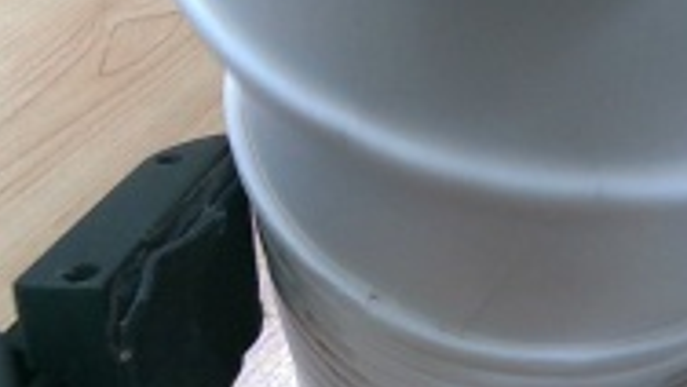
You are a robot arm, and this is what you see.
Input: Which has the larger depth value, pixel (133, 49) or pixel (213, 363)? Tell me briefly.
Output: The farther one is pixel (133, 49).
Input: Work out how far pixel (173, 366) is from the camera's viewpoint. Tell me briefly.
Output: Estimated at 0.084 meters.
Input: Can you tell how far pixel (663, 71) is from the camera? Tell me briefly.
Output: I'd estimate 0.045 meters.
